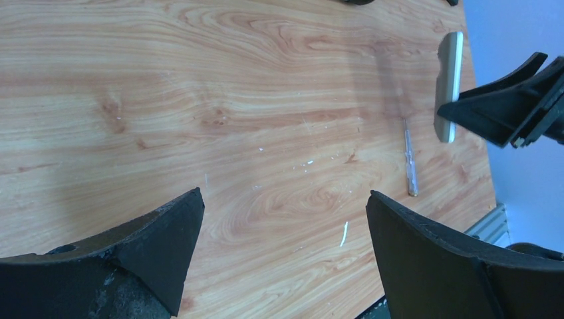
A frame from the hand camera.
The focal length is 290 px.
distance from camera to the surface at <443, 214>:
54cm
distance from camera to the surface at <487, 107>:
32cm
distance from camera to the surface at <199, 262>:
26cm
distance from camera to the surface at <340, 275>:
36cm
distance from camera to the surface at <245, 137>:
30cm
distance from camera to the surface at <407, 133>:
49cm
